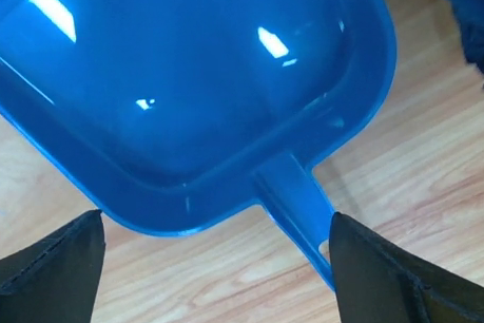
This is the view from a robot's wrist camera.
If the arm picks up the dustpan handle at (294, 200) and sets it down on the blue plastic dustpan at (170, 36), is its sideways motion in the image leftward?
yes
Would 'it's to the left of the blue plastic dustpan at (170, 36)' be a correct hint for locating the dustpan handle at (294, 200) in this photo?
no
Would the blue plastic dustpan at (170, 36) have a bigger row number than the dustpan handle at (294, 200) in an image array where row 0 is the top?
no
